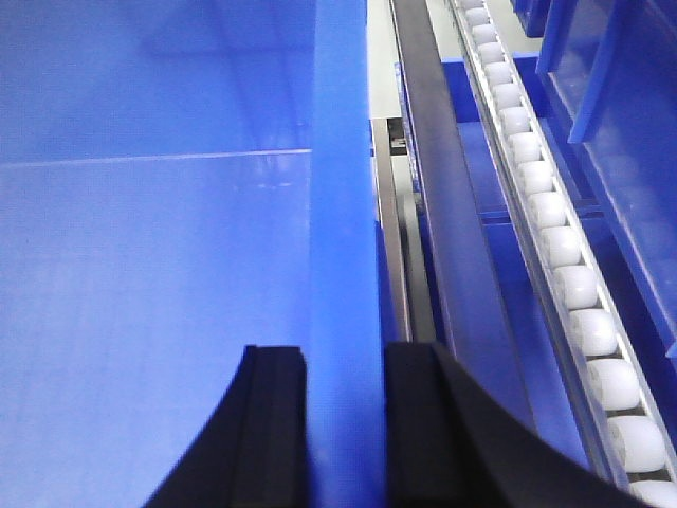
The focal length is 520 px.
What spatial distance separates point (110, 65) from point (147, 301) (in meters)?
0.122

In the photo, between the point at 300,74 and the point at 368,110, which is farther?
the point at 300,74

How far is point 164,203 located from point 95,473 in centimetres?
14.8

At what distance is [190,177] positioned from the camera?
324 millimetres

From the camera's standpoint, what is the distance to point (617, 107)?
0.380 metres

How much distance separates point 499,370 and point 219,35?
22.5cm

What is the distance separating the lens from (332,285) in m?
0.112

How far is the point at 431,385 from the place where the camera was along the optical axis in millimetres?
96

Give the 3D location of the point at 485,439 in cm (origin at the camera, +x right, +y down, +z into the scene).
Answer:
(2.1, 2.9, 7.6)

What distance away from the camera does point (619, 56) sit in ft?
1.202

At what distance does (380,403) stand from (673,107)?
0.305 metres

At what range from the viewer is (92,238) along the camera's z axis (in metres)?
0.311

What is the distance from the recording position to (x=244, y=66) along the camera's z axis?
261 millimetres

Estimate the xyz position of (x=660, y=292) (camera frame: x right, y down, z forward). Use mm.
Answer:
(205, 35, 336)

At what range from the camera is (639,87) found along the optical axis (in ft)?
1.136

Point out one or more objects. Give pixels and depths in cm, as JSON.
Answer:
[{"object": "white roller track", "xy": [550, 221], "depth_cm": 41.4}]

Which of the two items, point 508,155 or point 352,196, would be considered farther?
point 508,155

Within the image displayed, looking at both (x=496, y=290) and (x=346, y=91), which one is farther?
(x=496, y=290)
